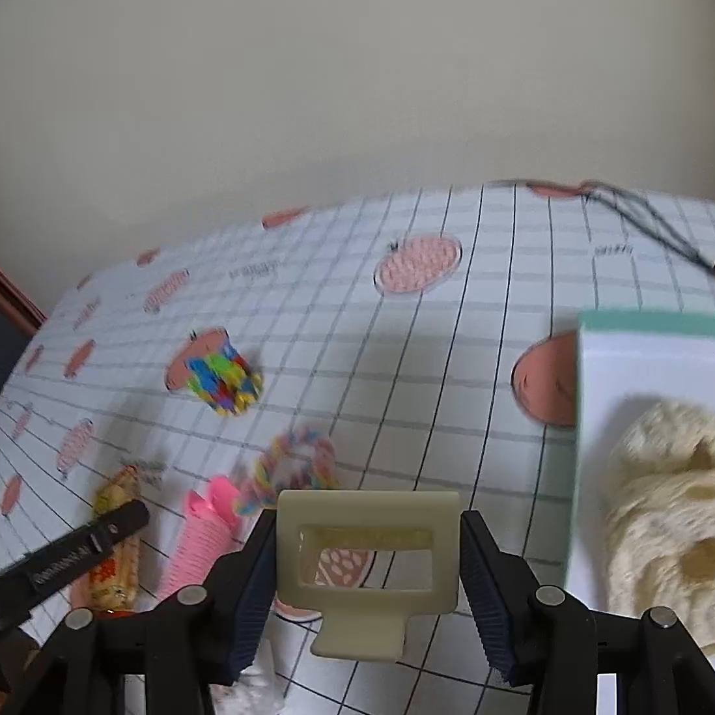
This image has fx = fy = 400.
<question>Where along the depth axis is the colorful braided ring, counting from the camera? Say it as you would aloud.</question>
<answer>Nineteen centimetres.</answer>
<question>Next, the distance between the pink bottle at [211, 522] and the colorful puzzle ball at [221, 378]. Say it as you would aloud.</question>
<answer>Nine centimetres.</answer>
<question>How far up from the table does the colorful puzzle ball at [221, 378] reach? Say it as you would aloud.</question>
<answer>Four centimetres.</answer>
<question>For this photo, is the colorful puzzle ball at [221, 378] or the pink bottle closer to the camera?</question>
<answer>The pink bottle.</answer>
